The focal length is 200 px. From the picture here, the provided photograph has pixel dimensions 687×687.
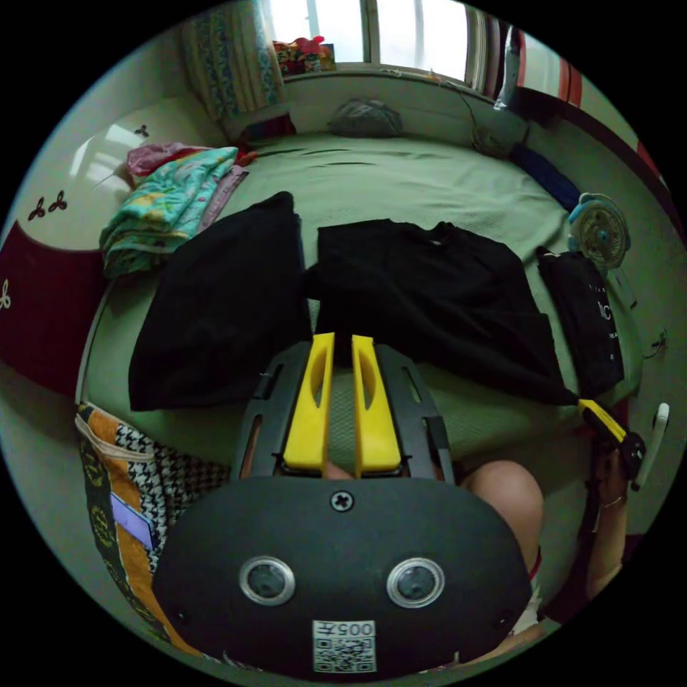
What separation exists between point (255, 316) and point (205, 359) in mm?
116

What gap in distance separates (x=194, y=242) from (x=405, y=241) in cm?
52.2

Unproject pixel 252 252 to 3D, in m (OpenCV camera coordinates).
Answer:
(-0.186, -0.188, 0.369)

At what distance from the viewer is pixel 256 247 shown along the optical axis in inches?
14.72

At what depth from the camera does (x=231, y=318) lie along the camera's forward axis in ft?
1.075

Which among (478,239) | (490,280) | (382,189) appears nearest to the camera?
(490,280)

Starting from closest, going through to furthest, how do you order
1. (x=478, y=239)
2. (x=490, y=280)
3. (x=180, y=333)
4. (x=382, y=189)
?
(x=180, y=333) → (x=490, y=280) → (x=478, y=239) → (x=382, y=189)

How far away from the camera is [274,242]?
0.382 metres

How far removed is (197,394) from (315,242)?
0.439 m

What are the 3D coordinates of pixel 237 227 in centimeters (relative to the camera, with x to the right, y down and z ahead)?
(-24.9, -27.2, 39.3)

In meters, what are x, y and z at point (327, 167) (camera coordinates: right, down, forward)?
(-0.075, -0.809, 0.723)

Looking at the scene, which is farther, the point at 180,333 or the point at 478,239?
the point at 478,239

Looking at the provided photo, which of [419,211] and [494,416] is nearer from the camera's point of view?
[494,416]

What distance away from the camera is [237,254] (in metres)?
0.365

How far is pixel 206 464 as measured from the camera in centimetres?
49.7

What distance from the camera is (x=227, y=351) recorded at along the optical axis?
31.4 cm

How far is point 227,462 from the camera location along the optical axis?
37.0cm

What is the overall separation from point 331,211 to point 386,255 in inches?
10.06

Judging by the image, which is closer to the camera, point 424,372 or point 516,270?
point 424,372

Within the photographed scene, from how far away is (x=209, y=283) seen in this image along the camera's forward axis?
1.101 ft

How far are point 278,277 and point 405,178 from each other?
729 millimetres

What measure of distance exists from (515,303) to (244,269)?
2.098ft

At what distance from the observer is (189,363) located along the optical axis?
0.949 feet
